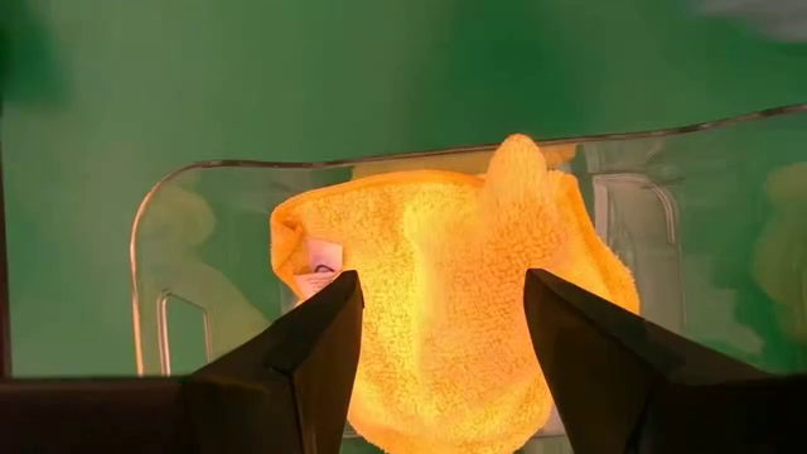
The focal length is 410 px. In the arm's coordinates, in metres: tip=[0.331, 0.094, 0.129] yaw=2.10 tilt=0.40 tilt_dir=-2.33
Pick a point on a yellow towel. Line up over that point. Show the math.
Yellow towel: at (440, 314)
Spot straight below the gripper: (446, 278)
Offset right in the image ≈ -0.003 m
Offset up in the image ≈ -0.015 m
Image right, in the arm's axes = (cos(yaw), sin(yaw)) = (cos(2.10), sin(2.10)) = (-0.505, 0.863)
Image up, in the arm's axes = (-sin(yaw), cos(yaw)) = (-0.863, -0.505)
Move = offset right · image right + offset up · image up = -0.003 · (-0.505, 0.863) + (-0.015) · (-0.863, -0.505) = (0.014, 0.005) m
Target = tip + move = (0.331, 0.094) + (0.014, 0.005) = (0.345, 0.099) m
Length of the move = √(0.014² + 0.005²) = 0.015 m
Lined up before the move (within 0.02 m)? 0.015 < 0.02, so yes
